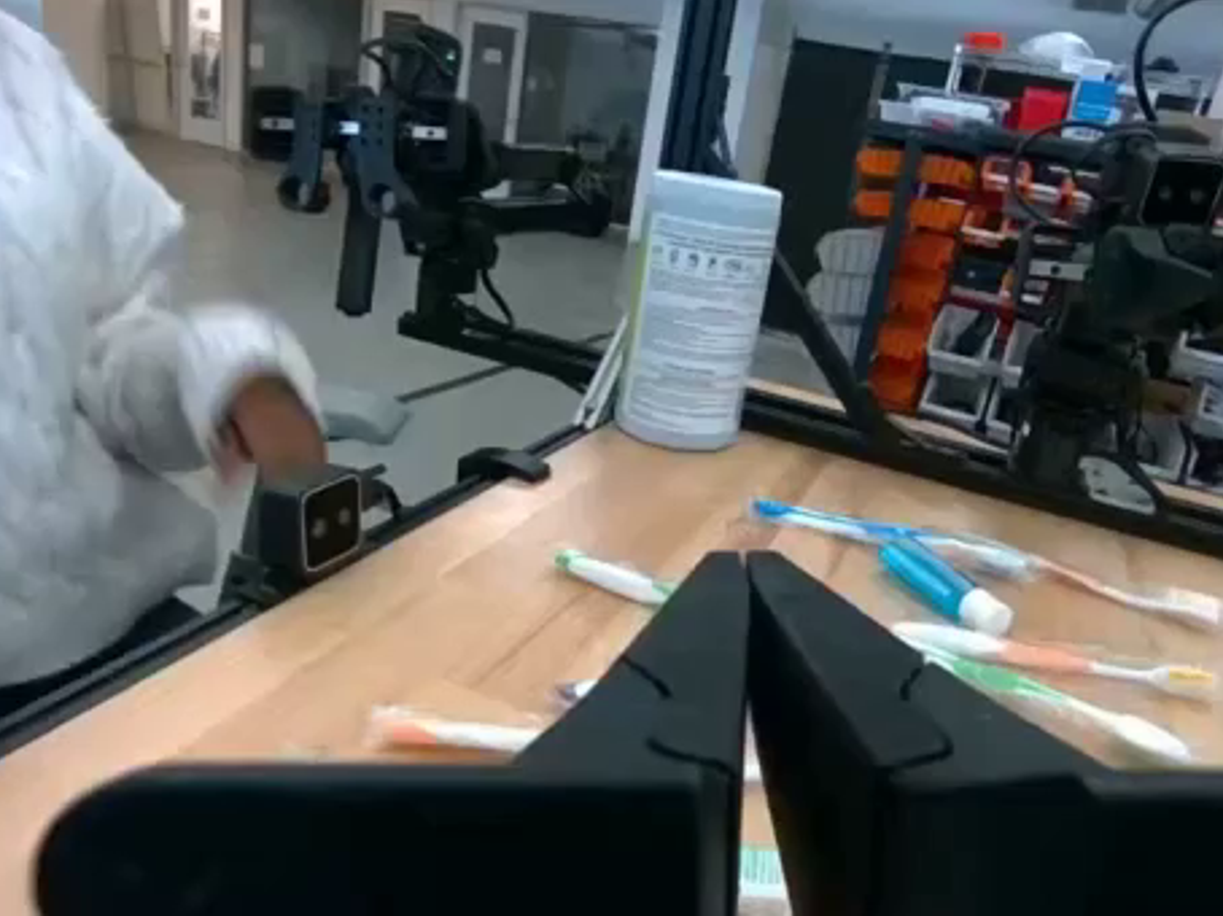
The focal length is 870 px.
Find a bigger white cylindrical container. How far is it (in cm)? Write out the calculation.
Location: (693, 311)
Endpoints: (670, 448), (720, 178)
Apparent span = √((720 - 670)² + (448 - 178)²) = 275 px
Physical span ≈ 18.8 cm
Depth = focal length · physical span / apparent span = 870 · 18.8 / 275 = 59.5 cm
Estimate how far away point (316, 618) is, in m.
0.379
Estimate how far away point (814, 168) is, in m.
3.076
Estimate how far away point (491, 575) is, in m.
0.432
